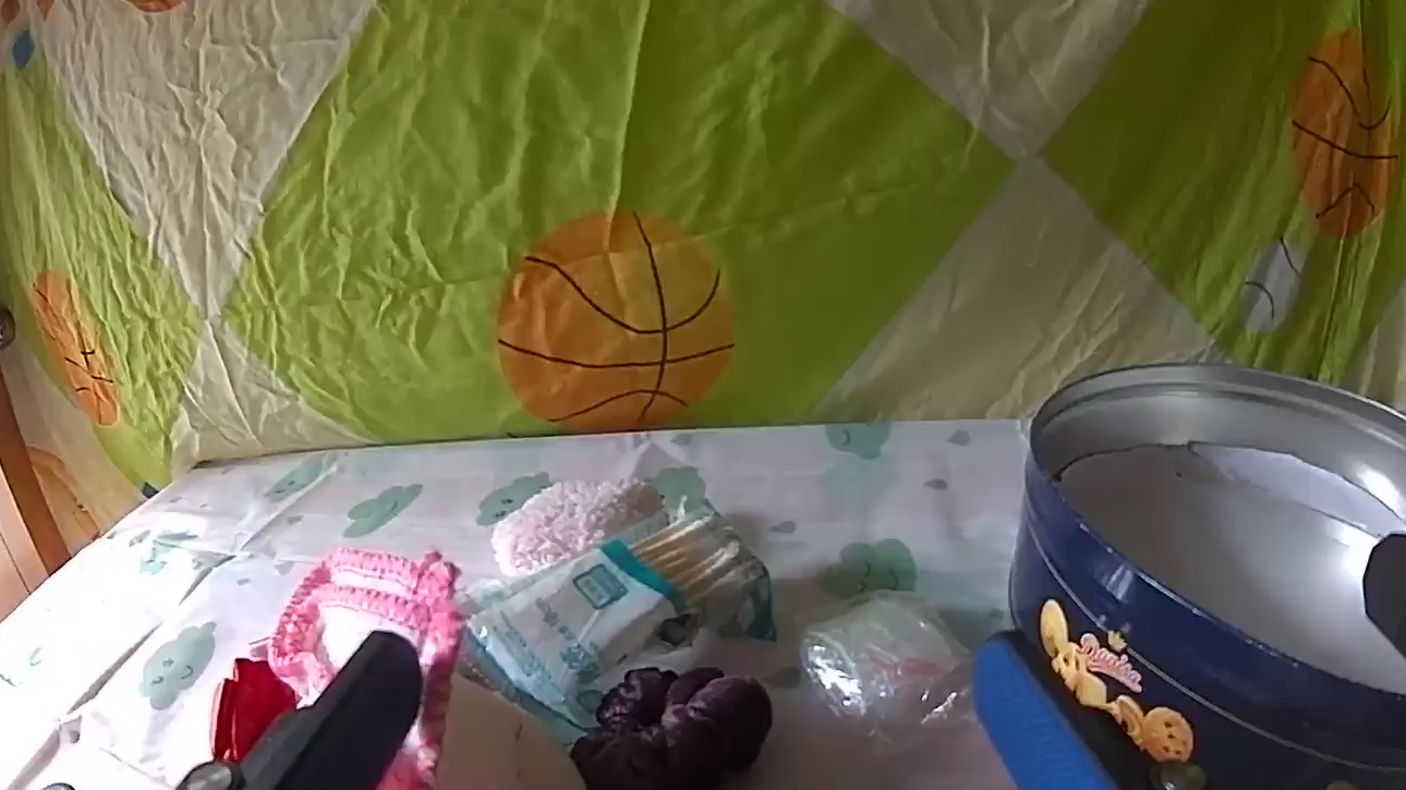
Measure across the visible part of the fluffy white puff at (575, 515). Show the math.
True span ~ 8.1 cm
Endpoints: (494, 548), (652, 486)
Apparent span = sqrt((652 - 494)**2 + (548 - 486)**2) = 170 px
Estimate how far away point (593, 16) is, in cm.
30.3
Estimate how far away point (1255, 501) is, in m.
0.268
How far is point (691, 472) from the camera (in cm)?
39.6
